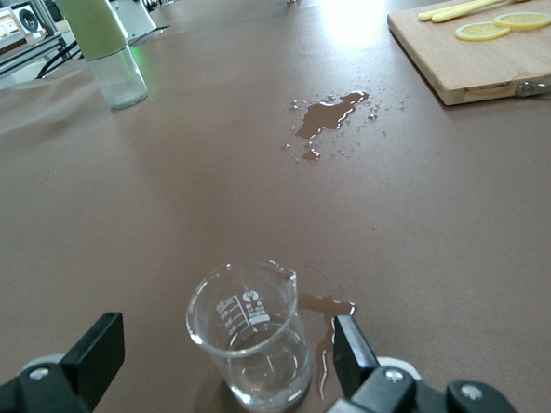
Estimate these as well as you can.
From the end effector fingertips to the cup located at column 244, row 320 it is 0.03 m.
From the end effector fingertips to the spill located at column 324, row 305 it is 0.07 m.
From the end effector fingertips to the wooden cutting board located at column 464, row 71 it is 0.35 m.
